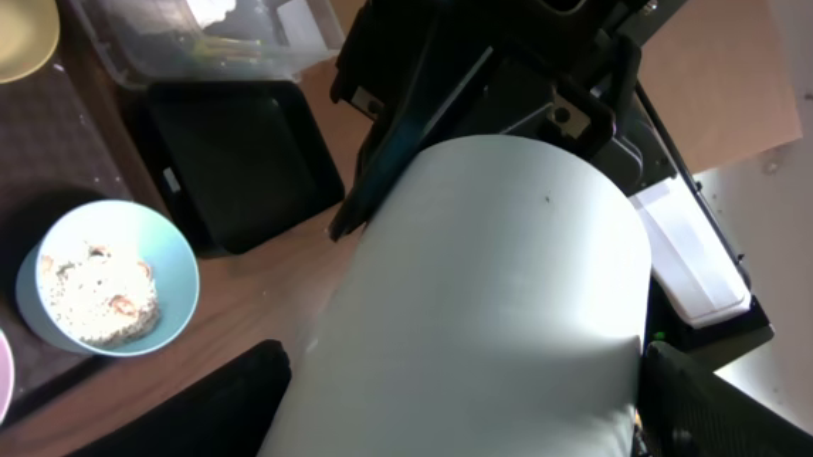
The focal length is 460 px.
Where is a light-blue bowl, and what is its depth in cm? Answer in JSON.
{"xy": [108, 223], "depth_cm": 36.6}
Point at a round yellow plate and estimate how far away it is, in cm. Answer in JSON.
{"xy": [30, 20], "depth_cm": 37.6}
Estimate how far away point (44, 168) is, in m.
0.359
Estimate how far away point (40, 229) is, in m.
0.343
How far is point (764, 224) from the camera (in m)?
3.197
